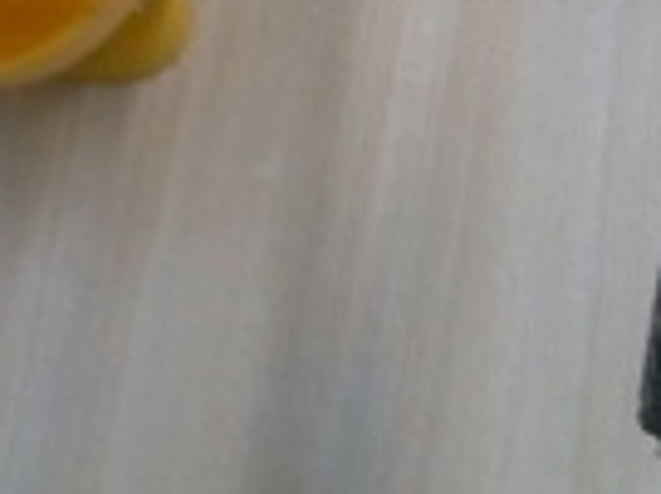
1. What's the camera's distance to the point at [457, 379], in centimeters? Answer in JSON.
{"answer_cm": 19.8}
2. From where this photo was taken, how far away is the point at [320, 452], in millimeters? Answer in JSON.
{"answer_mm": 195}
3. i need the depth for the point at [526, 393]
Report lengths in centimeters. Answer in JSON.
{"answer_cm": 19.7}
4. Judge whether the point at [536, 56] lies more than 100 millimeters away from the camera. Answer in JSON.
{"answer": true}
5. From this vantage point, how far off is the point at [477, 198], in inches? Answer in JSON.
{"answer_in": 8.1}
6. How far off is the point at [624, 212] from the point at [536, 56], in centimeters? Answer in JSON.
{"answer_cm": 3.5}
